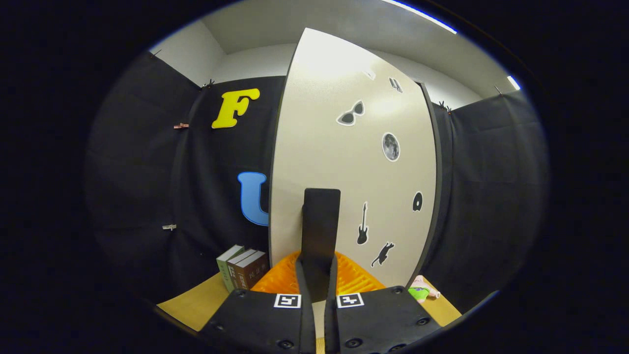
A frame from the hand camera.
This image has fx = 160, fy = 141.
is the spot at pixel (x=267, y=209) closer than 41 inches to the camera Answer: yes
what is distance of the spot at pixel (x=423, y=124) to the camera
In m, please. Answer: Roughly 0.274 metres from the viewpoint.
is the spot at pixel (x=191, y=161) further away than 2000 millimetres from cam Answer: no
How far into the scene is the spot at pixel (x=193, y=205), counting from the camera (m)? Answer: I'd say 0.770 metres.
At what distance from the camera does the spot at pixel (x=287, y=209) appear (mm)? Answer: Maybe 150 millimetres.
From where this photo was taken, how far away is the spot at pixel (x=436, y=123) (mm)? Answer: Looks like 299 millimetres.
